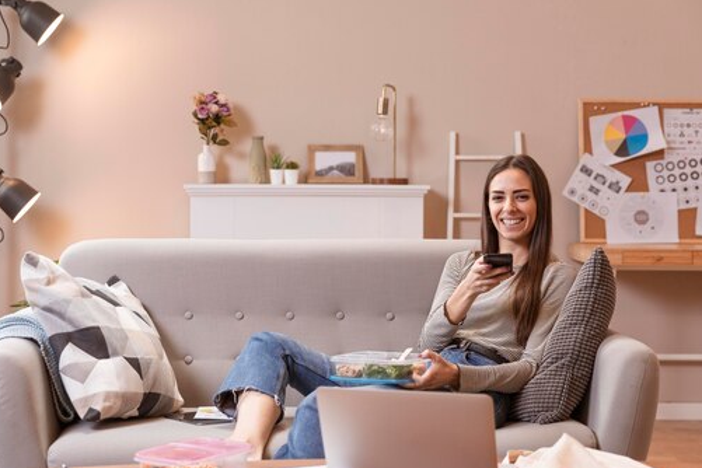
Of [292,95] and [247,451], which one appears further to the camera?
[292,95]

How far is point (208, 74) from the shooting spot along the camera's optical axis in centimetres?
472

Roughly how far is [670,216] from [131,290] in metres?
2.64

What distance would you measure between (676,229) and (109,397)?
2971mm

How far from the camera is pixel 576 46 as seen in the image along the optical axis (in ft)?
15.7

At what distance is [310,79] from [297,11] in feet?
0.98

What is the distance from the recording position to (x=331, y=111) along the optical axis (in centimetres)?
473

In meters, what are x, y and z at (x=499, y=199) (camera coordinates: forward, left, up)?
(2.87, -0.39, 0.09)

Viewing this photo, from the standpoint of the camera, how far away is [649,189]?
4757 millimetres

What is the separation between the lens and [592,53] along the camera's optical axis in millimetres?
4789

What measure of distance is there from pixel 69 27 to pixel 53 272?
228 cm

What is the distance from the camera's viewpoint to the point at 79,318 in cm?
266

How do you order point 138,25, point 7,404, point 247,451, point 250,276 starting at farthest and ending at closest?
point 138,25 > point 250,276 > point 7,404 > point 247,451

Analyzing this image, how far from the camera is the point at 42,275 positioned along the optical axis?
8.78 feet

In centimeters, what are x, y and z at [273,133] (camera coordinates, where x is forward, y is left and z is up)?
(473, 34, 44)

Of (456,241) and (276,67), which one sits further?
(276,67)

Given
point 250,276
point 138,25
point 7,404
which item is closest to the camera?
point 7,404

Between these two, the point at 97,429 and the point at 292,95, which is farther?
the point at 292,95

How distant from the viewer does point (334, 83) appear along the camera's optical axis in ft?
15.5

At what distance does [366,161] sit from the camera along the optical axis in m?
4.74

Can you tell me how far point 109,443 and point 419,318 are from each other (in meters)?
0.98

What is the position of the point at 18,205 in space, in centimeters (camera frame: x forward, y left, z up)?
(436, 135, 12)

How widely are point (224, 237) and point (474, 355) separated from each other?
198 cm
